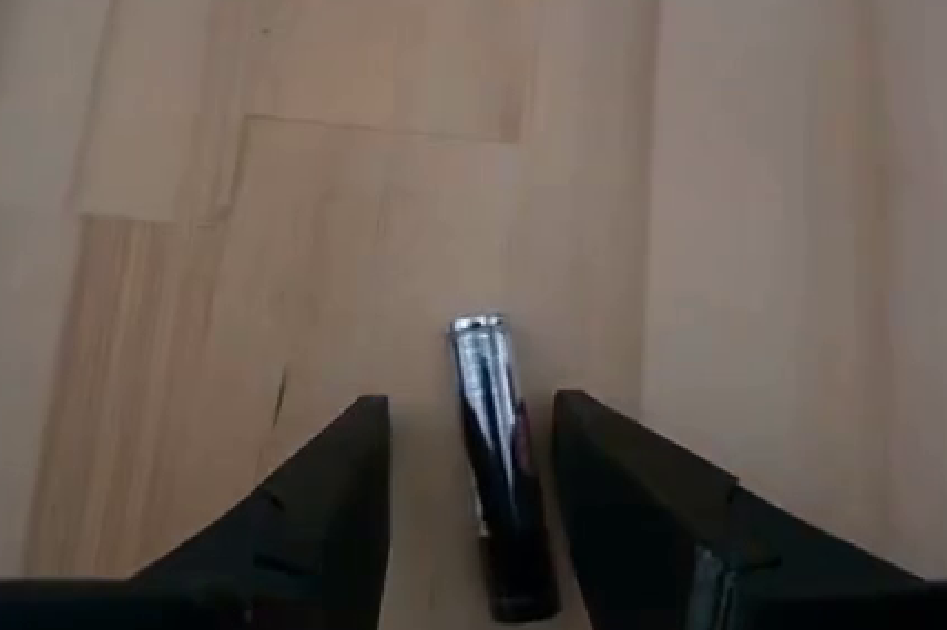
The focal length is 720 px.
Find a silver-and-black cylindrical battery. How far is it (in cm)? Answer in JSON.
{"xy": [517, 566], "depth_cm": 9.8}
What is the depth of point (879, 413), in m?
0.101
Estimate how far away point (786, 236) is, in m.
0.106
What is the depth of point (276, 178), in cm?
11.1
